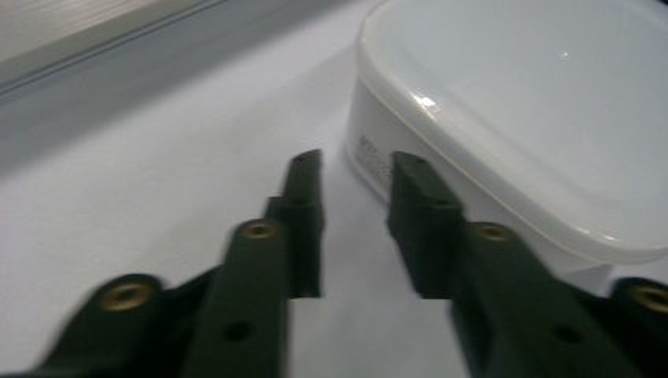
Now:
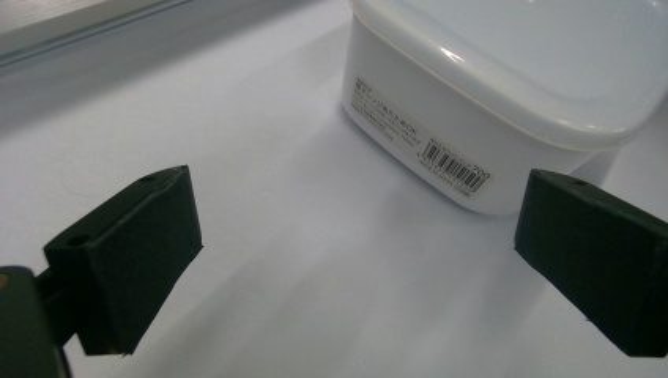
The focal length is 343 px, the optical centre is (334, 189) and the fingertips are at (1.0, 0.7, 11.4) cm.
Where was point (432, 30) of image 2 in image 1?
[440, 100]
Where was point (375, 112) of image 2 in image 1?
[381, 172]
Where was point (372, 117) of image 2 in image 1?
[378, 175]
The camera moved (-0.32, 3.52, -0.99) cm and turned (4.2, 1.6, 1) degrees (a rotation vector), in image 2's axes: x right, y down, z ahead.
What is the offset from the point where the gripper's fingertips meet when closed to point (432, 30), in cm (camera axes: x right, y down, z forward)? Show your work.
Same point in image 1: (440, 100)
Lens distortion: small
Without the rotation = (440, 100) rotated by (-4.2, -1.6, -1) degrees = (427, 125)
Shift in y = 125 - 30 = 95 px
Pixels from centre = 125 - 189 = -64 px
Depth = (focal length * move down - pixels from centre * move ahead) / shift = (343 * 3.52 - (-64) * (-0.99)) / 95 = (1207.36 - 63.36) / 95 = 1144 / 95 = 12.0 cm
Right of the camera = (x - centre x) * depth / focal length = (432 - 334) * 12.0 / 343 = 3.4 cm
Down from the camera = (y - centre y) * depth / focal length = (30 - 189) * 12.0 / 343 = -5.6 cm
Offset = (right, down, depth) - fingertips = (3.4, -5.6, 12.0) - (1.0, 0.7, 11.4) = (2.4, -6.3, 0.6) cm
Between the fingers? no
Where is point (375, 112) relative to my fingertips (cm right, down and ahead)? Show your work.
Same point in image 1: (381, 172)
Lens distortion: small
Without the rotation = (381, 172) rotated by (-4.2, -1.6, -1) degrees = (371, 196)
Shift in y = 196 - 112 = 84 px
Pixels from centre = 196 - 189 = 7 px
Depth = (focal length * move down - pixels from centre * move ahead) / shift = (343 * 3.52 - 7 * (-0.99)) / 84 = (1207.36 - (-6.93)) / 84 = 1214.29 / 84 = 14.5 cm
Right of the camera = (x - centre x) * depth / focal length = (375 - 334) * 14.5 / 343 = 1.7 cm
Down from the camera = (y - centre y) * depth / focal length = (112 - 189) * 14.5 / 343 = -3.3 cm
Offset = (right, down, depth) - fingertips = (1.7, -3.3, 14.5) - (1.0, 0.7, 11.4) = (0.7, -4.0, 3.1) cm
Between the fingers? no
